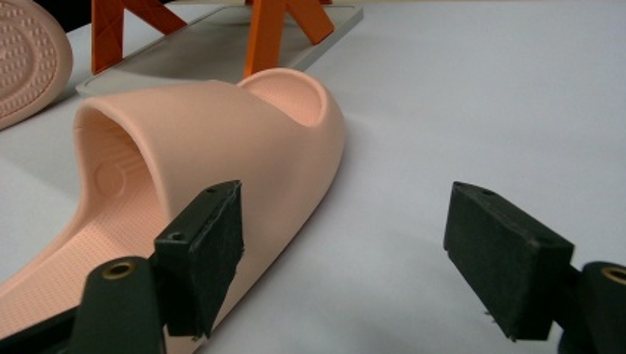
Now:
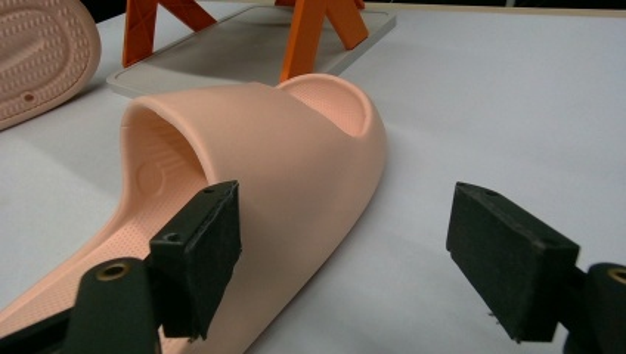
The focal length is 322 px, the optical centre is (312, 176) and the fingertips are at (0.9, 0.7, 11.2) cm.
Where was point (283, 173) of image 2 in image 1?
[231, 164]
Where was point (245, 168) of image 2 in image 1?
[191, 161]
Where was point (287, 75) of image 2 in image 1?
[249, 73]
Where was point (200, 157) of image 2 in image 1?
[144, 155]
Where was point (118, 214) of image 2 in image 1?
[78, 216]
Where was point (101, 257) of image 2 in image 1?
[61, 259]
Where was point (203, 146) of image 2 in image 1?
[147, 145]
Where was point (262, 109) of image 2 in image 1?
[210, 104]
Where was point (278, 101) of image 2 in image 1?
[231, 96]
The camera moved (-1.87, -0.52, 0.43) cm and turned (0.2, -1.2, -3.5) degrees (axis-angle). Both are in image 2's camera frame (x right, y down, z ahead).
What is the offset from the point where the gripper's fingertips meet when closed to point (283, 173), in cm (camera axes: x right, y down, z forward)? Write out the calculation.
In image 1: (231, 164)
Lens distortion: small
With the camera's turn undone = (231, 164) rotated by (-0.2, 1.2, 3.5) degrees = (239, 160)
Disparity in x = 239 - 283 = -44 px
Pixels from centre = 239 - 312 = -73 px
Depth = (focal length * move right - pixels from centre * move ahead) / disparity = (322 * (-1.87) - (-73) * 0.43) / (-44) = (-602.14 - (-31.39)) / (-44) = -570.75 / (-44) = 13.0 cm
Right of the camera = (x - centre x) * depth / focal length = (283 - 312) * 13.0 / 322 = -1.2 cm
Down from the camera = (y - centre y) * depth / focal length = (173 - 176) * 13.0 / 322 = -0.1 cm
Offset = (right, down, depth) - fingertips = (-1.2, -0.1, 13.0) - (0.9, 0.7, 11.2) = (-2.1, -0.8, 1.8) cm
If I closed now, would that point be between the fingertips? no
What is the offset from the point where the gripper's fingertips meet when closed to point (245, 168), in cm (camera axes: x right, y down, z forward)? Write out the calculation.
In image 1: (191, 161)
Lens distortion: small
With the camera's turn undone = (191, 161) rotated by (-0.2, 1.2, 3.5) degrees = (200, 155)
Disparity in x = 200 - 245 = -45 px
Pixels from centre = 200 - 312 = -112 px
Depth = (focal length * move right - pixels from centre * move ahead) / disparity = (322 * (-1.87) - (-112) * 0.43) / (-45) = (-602.14 - (-48.16)) / (-45) = -553.98 / (-45) = 12.3 cm
Right of the camera = (x - centre x) * depth / focal length = (245 - 312) * 12.3 / 322 = -2.6 cm
Down from the camera = (y - centre y) * depth / focal length = (168 - 176) * 12.3 / 322 = -0.3 cm
Offset = (right, down, depth) - fingertips = (-2.6, -0.3, 12.3) - (0.9, 0.7, 11.2) = (-3.5, -1.0, 1.1) cm
If I closed now, would that point be between the fingertips? maybe
